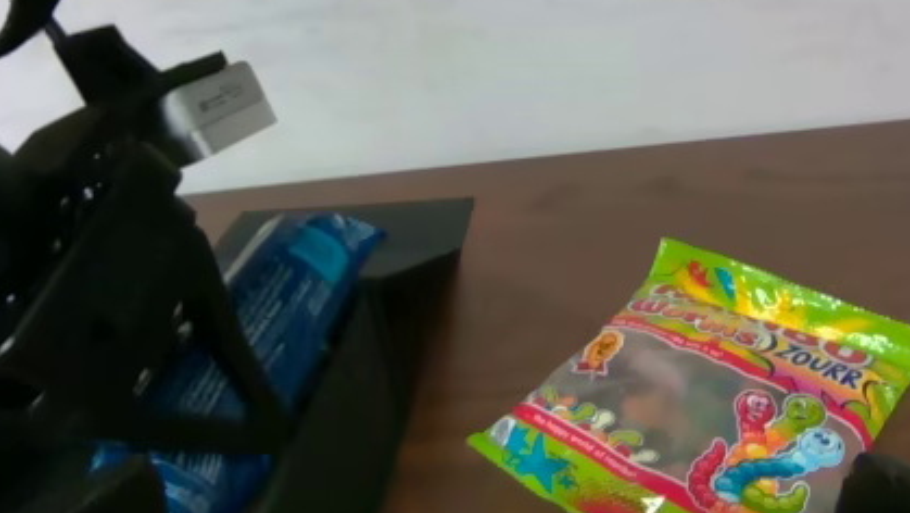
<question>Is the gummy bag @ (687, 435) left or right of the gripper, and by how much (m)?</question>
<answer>0.079 m to the right.</answer>
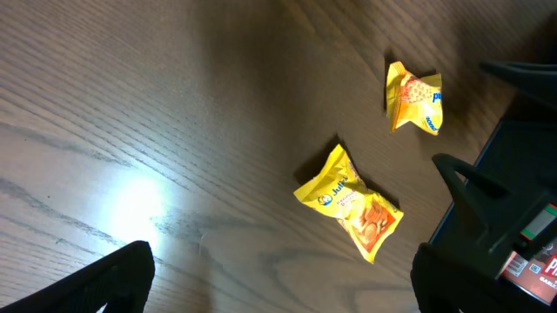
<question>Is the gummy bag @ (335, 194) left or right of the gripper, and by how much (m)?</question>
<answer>0.052 m to the right.</answer>
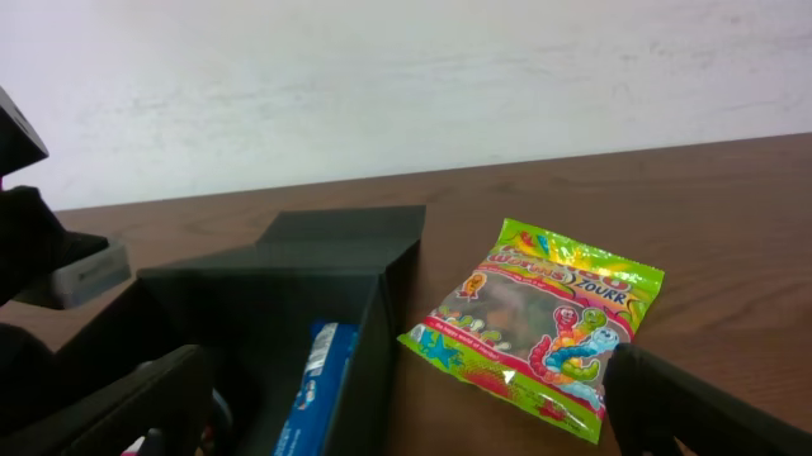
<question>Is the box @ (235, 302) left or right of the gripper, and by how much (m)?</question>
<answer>0.130 m to the left.</answer>
